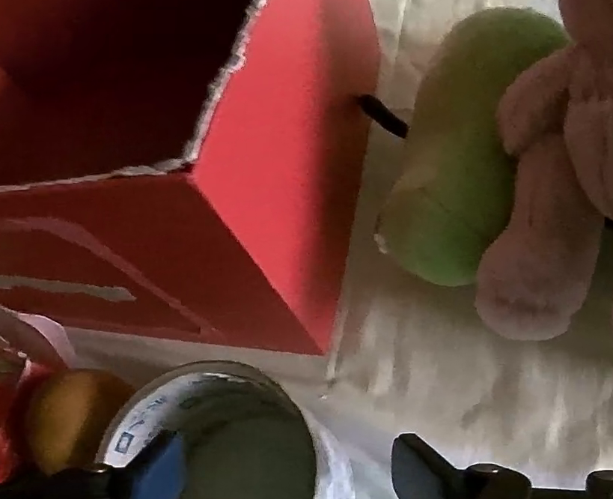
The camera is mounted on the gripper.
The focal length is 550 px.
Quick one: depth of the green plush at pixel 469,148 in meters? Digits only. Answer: 0.202
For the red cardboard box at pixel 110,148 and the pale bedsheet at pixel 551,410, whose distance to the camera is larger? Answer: red cardboard box
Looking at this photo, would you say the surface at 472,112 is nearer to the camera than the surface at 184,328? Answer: yes
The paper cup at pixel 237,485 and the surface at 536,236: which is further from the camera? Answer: paper cup at pixel 237,485
